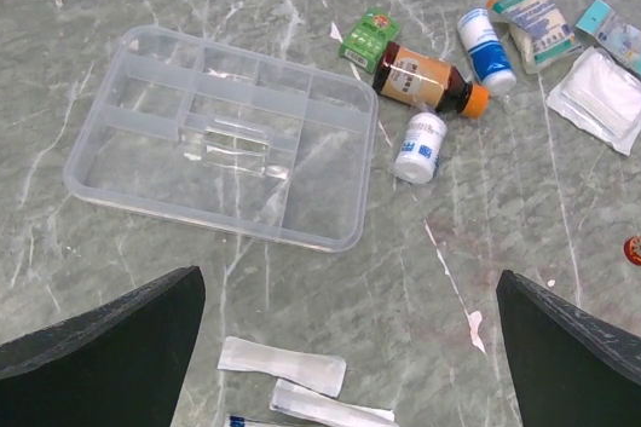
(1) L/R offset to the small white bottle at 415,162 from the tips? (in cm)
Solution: right: 4.0 centimetres
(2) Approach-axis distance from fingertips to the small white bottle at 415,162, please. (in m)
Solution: 0.216 metres
